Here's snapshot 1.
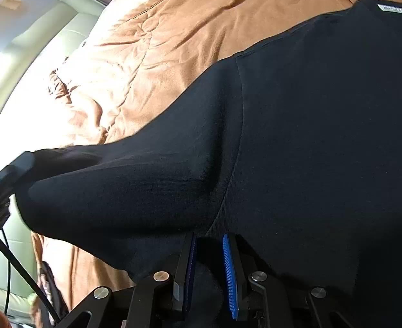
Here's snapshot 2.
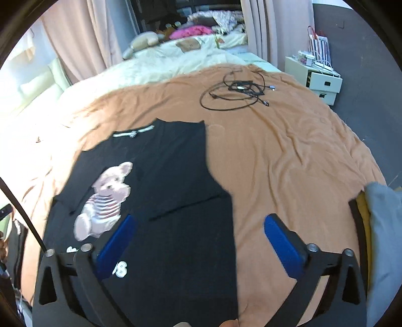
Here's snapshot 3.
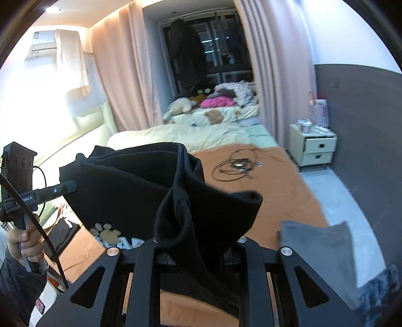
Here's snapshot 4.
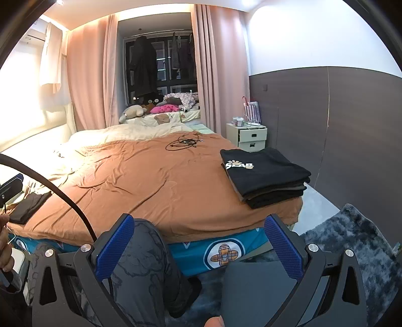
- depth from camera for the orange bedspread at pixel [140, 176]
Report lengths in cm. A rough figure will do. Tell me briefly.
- Maybe 74 cm.
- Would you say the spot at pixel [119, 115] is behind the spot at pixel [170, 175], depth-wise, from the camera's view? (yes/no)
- yes
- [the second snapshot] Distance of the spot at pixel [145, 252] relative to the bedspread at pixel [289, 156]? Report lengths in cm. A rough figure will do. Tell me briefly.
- 34 cm
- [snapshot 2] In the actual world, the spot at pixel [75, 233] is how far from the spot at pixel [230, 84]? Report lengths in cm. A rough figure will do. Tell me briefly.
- The distance is about 72 cm.
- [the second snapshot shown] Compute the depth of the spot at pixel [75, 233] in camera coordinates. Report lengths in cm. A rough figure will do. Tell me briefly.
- The spot at pixel [75, 233] sits about 25 cm away.
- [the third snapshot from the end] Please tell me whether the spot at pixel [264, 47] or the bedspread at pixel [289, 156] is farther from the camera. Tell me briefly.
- The spot at pixel [264, 47] is the farther one.
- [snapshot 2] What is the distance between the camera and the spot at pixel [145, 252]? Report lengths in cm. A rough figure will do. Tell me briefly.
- Depth: 21 cm.
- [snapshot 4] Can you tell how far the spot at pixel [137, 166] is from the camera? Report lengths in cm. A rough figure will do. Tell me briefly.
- The depth is 88 cm.
